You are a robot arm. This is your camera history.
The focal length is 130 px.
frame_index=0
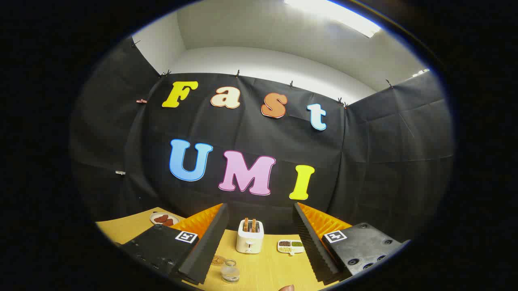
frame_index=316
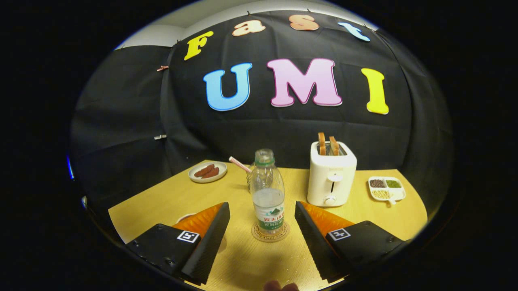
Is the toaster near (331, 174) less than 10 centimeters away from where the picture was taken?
no
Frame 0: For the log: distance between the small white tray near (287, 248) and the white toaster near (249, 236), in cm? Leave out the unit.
31.3
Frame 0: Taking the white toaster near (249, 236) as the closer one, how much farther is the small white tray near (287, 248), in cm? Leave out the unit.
9.4
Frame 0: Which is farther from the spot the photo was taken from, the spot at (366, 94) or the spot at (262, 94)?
spot at (366, 94)
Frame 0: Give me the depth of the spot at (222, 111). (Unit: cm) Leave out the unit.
89.2
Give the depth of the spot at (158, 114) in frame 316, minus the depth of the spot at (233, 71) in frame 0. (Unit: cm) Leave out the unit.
-40.8
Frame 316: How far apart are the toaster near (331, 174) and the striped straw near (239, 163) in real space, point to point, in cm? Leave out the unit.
24.8
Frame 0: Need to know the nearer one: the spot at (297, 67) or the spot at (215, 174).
spot at (215, 174)
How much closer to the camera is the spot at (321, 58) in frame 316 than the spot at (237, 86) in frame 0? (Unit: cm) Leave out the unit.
51.9
